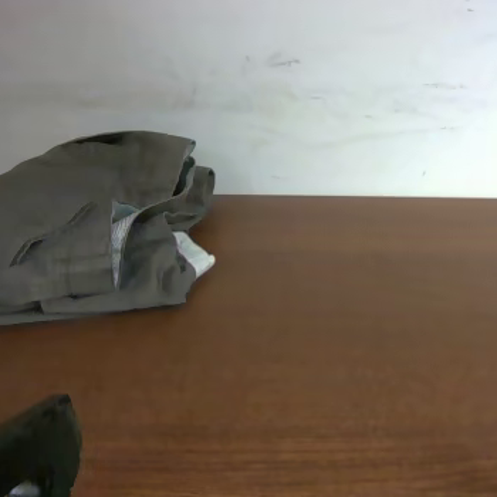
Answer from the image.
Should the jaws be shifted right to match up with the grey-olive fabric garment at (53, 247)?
no
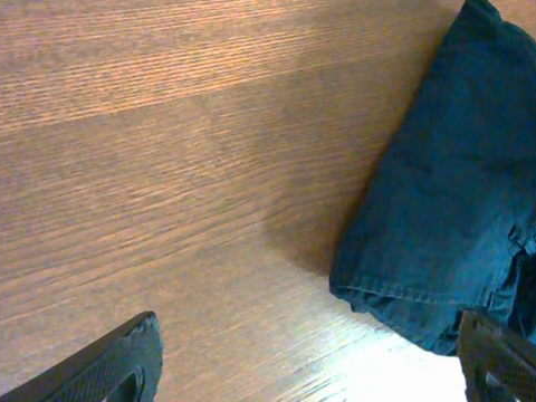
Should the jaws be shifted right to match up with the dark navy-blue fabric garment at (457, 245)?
yes
